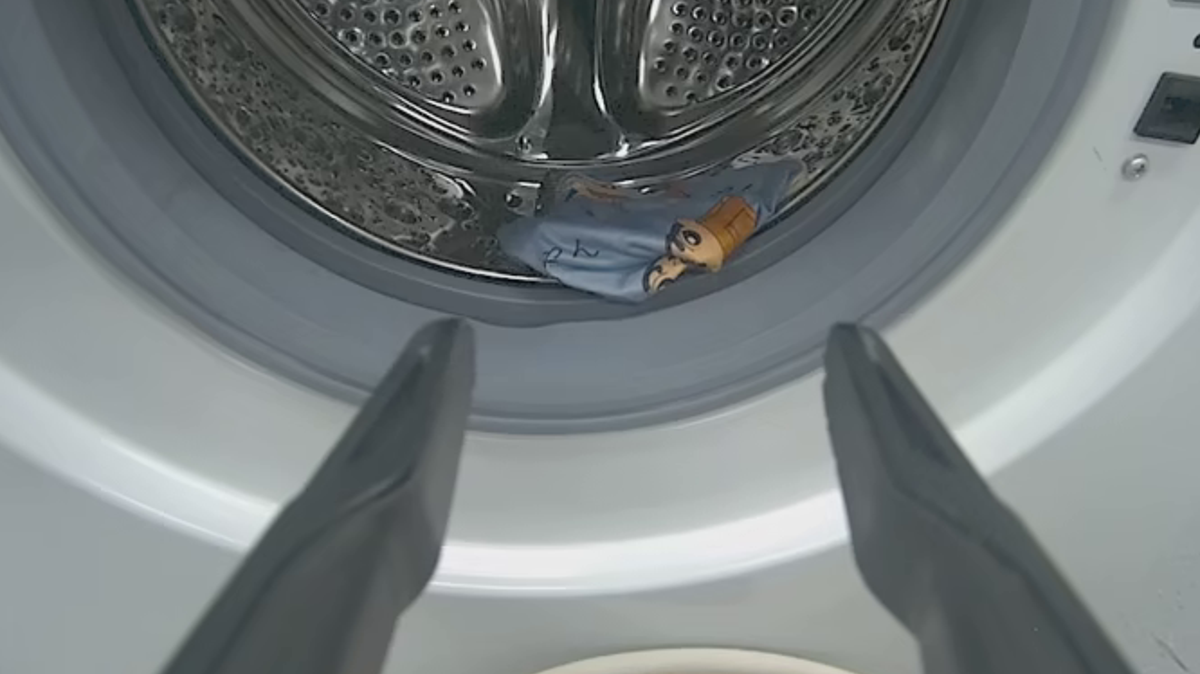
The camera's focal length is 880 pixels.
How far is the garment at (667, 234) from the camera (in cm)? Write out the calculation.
Real size ≈ 11.8 cm
Opposite edges: (506, 251), (761, 225)
Size in the image = √((761 - 506)² + (251 - 225)²) = 256 px
Distance from the camera = focal length · real size / size in the image = 880 · 11.8 / 256 = 40.6 cm
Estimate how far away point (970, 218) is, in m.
0.319
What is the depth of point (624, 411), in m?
0.367
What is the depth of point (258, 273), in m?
0.332
